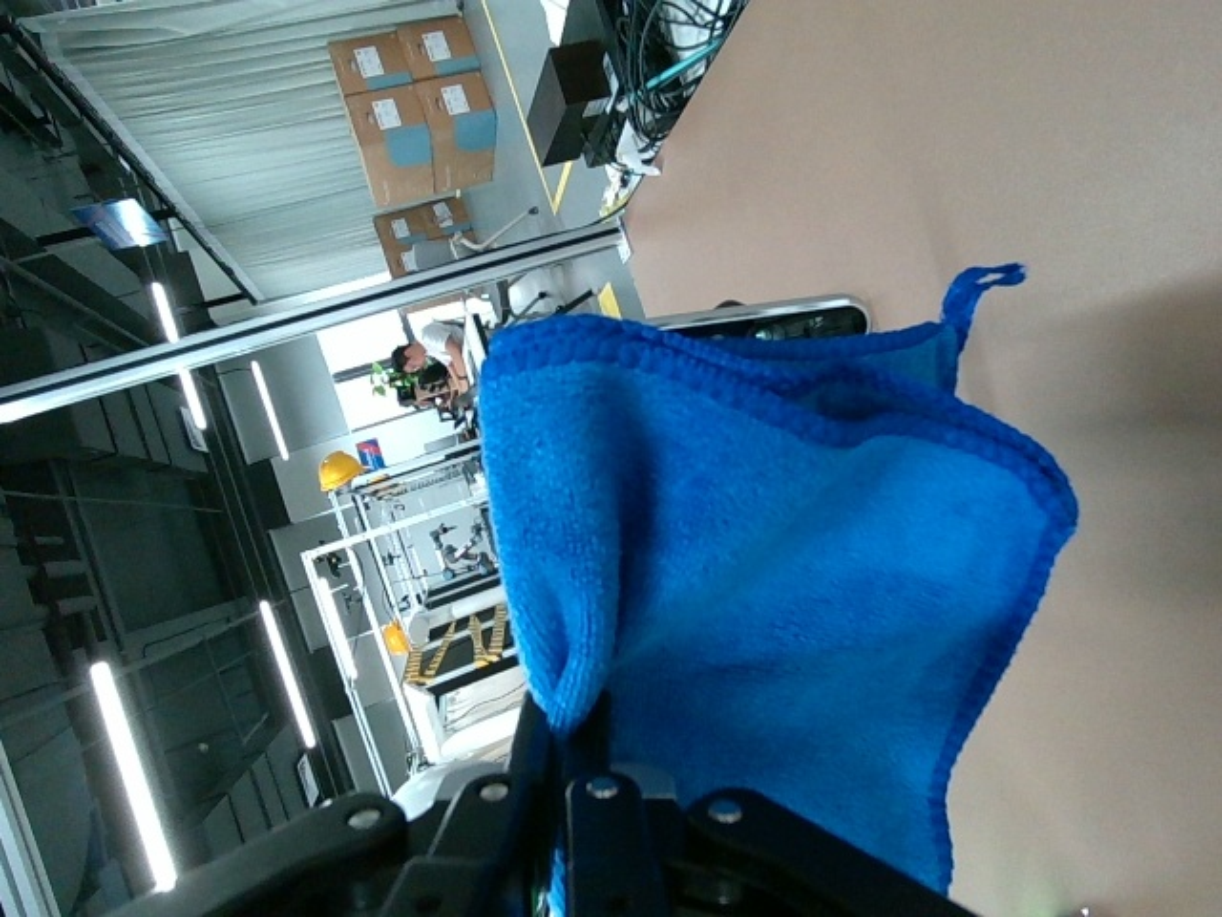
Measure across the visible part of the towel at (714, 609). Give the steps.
Real size: about 11.9 cm
Edge pixels: (515, 633), (1050, 569)
Size in pixels = sqrt((1050 - 515)^2 + (633 - 569)^2) = 539 px
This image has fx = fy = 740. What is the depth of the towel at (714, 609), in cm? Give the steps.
Depth = focal length * real size / size in pixels = 740 * 11.9 / 539 = 16.3 cm
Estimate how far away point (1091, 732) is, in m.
0.58
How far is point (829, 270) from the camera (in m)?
0.73
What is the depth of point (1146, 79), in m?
0.40
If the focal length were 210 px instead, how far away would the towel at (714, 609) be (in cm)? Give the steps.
Depth = focal length * real size / size in pixels = 210 * 11.9 / 539 = 4.6 cm
